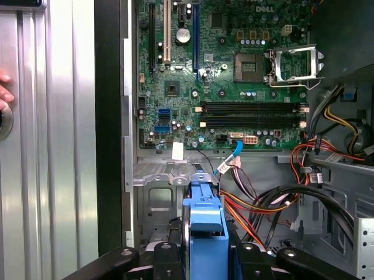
1. Please determine whether the disk at x=204, y=224 is closer to the camera than point x=322, y=209.
yes
2. In this picture, how far from the camera is point x=305, y=124 in centimetres? No need to be exact.
32 cm
3. Distance of point x=196, y=94 from the lens in centimetres? No need to be exact.
33 cm
4. what is distance of point x=160, y=110 to the camera
Report lengths in centimetres. No need to be exact.
33 cm
5. Estimate the distance between the camera and point x=226, y=191. Report lengths in centimetres. No need to be exact.
35 cm
6. Would point x=189, y=54 be more than 60 cm from the camera in this shot?
no
